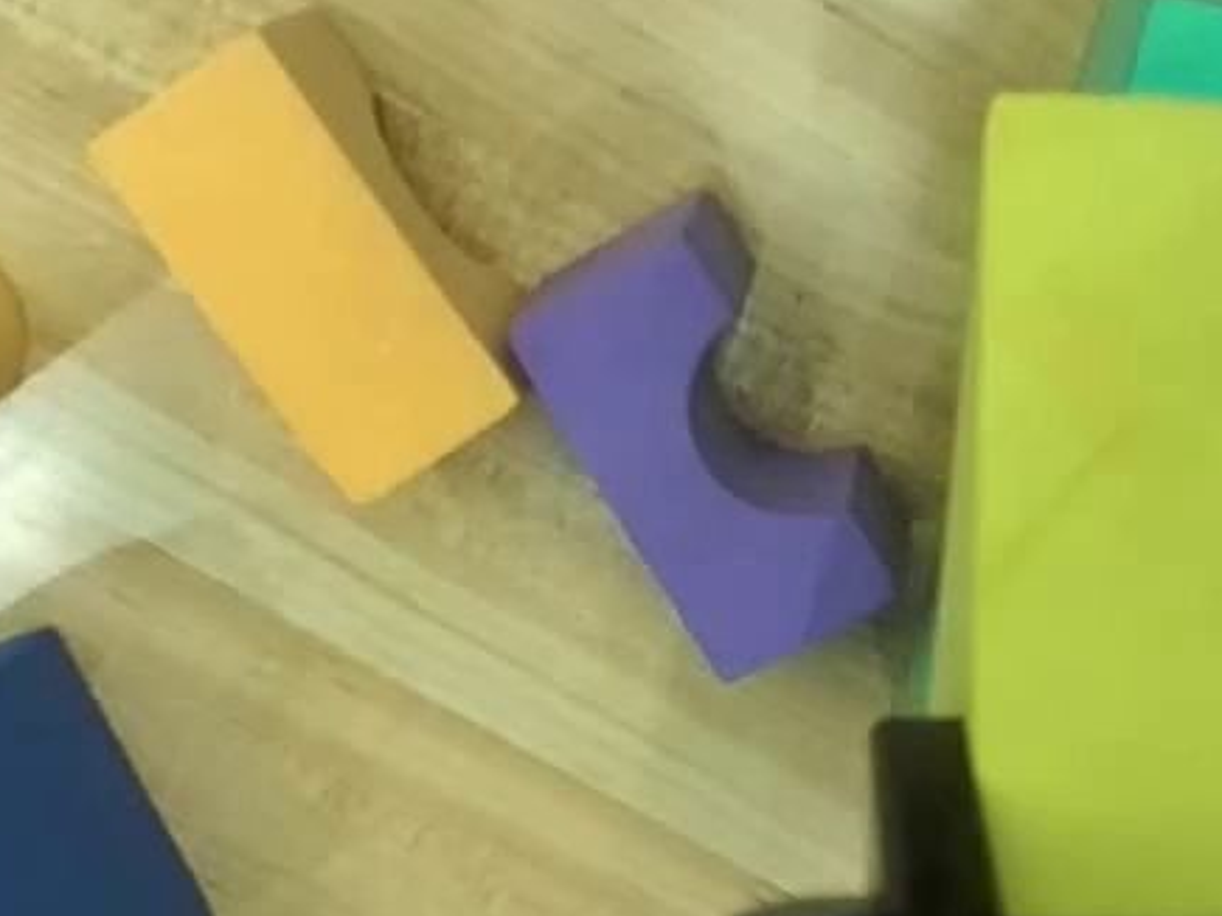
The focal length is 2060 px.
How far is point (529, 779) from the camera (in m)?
0.427
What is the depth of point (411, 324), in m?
0.351
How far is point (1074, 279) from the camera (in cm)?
17.1
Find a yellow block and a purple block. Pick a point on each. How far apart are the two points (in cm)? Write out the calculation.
Yellow block: pixel (355, 304), depth ≈ 35.1 cm
Purple block: pixel (768, 529), depth ≈ 36.0 cm
Gap in the image plane ≈ 8.0 cm
Depth gap = 36.0 − 35.1 = 0.9 cm
Total distance = √(gap in the image plane² + depth gap²) = √(8.0² + 0.9²) = 8.1 cm
